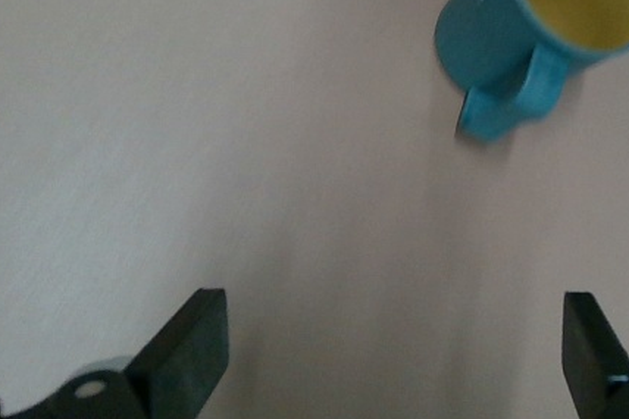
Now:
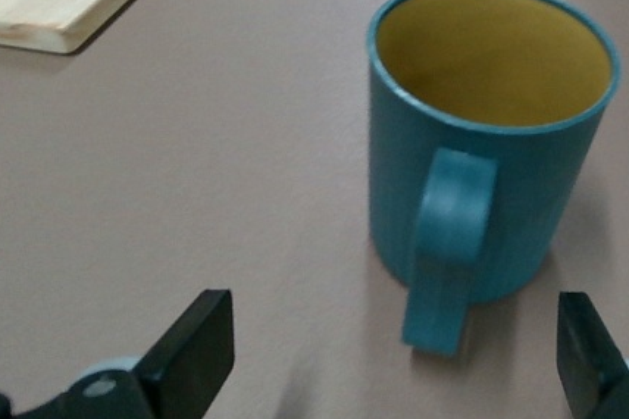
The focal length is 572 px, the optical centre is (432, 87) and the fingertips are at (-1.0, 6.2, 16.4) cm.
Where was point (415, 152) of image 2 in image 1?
[517, 42]
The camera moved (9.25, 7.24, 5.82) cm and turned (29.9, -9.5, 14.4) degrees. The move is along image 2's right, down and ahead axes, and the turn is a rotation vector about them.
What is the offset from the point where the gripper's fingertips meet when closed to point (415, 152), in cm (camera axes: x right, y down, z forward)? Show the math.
Match in image 1: (517, 42)
Lens distortion: small
Corrected for the turn = (517, 42) rotated by (-29.9, 9.5, -14.4) degrees = (657, 323)
Parallax in x = 657 - 415 = 242 px
Pixels from centre = 657 - 432 = 225 px
Depth = (focal length · move right - pixels from centre · move ahead) / parallax = (572 · 9.25 - 225 · 5.82) / 242 = (5291 - 1309.5) / 242 = 3981.5 / 242 = 16.5 cm
Right of the camera = (x - centre x) · depth / focal length = (415 - 432) · 16.5 / 572 = -0.5 cm
Down from the camera = (y - centre y) · depth / focal length = (152 - 87) · 16.5 / 572 = 1.9 cm
From the fingertips = (right, down, depth) - fingertips = (-0.5, 1.9, 16.5) - (-1.0, 6.2, 16.4) = (0.5, -4.3, 0.1) cm
If I closed now, would that point be between the fingertips? no
